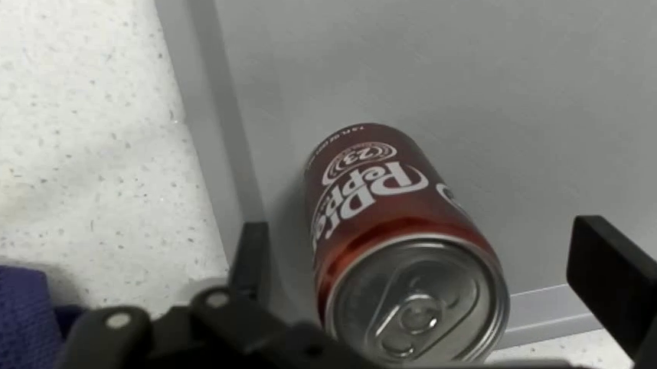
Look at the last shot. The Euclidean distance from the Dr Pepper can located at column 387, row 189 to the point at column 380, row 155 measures 29 mm.
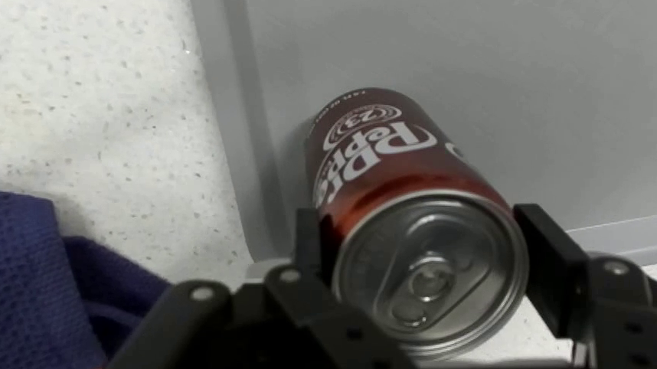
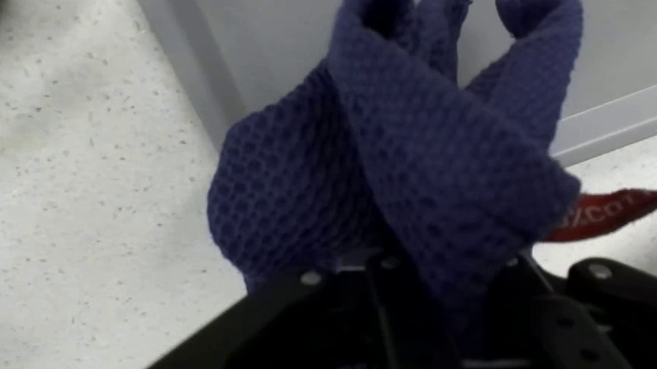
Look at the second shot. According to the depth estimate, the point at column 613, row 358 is 87 mm from the camera.
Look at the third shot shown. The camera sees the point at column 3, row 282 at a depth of 316 mm.
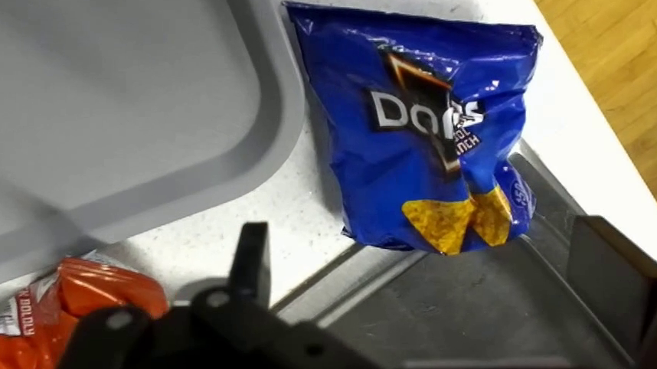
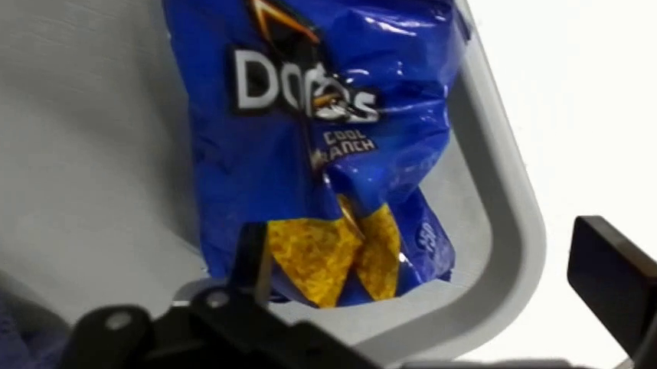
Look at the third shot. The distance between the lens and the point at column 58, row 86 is 263 mm.
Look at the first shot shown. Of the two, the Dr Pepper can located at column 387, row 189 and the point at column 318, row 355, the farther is the Dr Pepper can located at column 387, row 189.
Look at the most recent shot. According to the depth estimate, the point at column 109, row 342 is 98 mm from the camera.
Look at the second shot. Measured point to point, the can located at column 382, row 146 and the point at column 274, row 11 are 97 mm apart.
